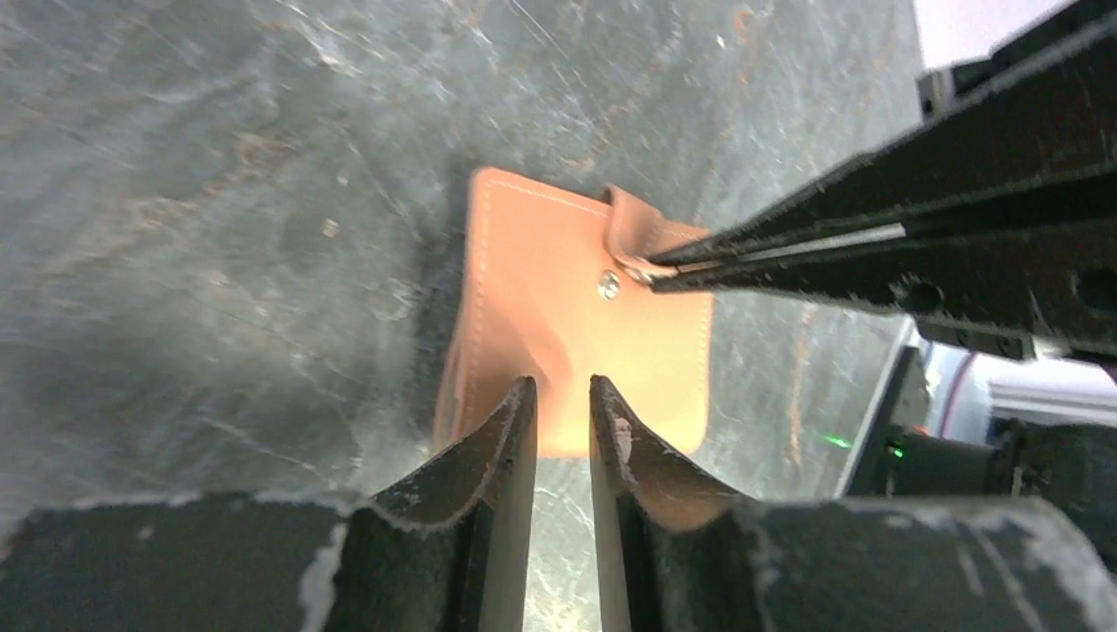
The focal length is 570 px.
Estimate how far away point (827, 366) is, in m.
0.331
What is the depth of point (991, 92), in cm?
10.0
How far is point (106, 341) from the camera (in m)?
0.102
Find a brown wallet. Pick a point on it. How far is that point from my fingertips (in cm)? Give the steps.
Where the fingertips would meet: pixel (560, 389), depth ~ 14.9 cm
Brown wallet: pixel (564, 319), depth ~ 16.6 cm
Forward = object depth - fingertip depth = 16.6 - 14.9 = 1.7 cm
Right of the fingertips ~ 0.1 cm
Down from the fingertips ~ -1.8 cm
Total distance = sqrt(forward**2 + right**2 + down**2) = sqrt(1.7**2 + 0.1**2 + (-1.8)**2) = 2.5 cm
